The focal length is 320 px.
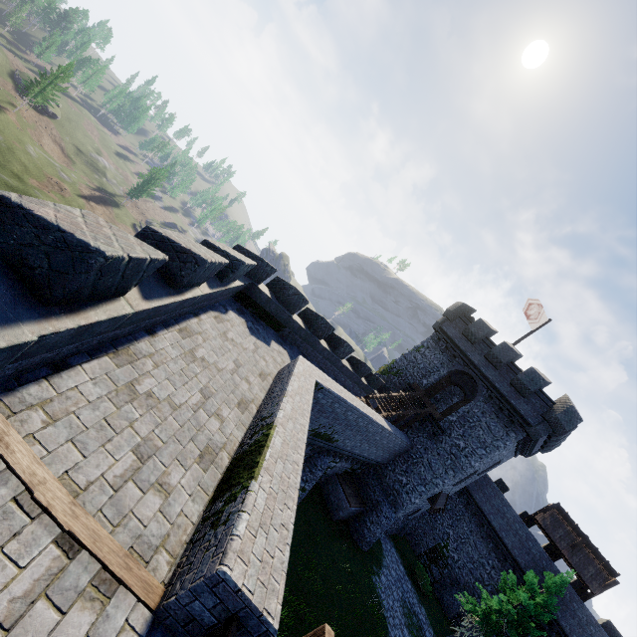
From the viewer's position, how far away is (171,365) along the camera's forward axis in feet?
21.3

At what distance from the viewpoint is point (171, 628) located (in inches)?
137

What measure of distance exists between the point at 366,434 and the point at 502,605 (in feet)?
58.3

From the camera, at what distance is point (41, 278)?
3.35 meters

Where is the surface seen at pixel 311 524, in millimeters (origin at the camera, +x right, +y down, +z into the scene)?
(-433, 11918, 18469)

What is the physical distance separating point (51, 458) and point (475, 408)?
83.0ft

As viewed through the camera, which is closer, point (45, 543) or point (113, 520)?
point (45, 543)

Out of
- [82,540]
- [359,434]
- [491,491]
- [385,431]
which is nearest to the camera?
[82,540]

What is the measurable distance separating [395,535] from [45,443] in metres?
33.8

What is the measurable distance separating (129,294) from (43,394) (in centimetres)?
171

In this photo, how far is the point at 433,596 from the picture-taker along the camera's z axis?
1102 inches

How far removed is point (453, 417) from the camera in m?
23.8

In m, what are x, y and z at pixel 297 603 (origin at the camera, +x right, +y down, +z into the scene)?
(-0.93, 12.35, 13.79)

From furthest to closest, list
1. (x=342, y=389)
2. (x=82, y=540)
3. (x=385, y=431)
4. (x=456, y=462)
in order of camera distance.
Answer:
(x=456, y=462) → (x=385, y=431) → (x=342, y=389) → (x=82, y=540)

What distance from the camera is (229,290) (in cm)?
977

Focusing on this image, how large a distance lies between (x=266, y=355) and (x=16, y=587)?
9.10 metres

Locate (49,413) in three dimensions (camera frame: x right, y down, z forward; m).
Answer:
(-3.27, 1.15, 3.87)

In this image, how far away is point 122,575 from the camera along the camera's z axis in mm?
3412

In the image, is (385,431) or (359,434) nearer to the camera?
(359,434)

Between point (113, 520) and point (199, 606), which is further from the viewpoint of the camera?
point (113, 520)

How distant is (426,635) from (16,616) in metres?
29.2

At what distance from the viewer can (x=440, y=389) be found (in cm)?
2606

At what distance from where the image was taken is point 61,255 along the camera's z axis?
10.8 feet
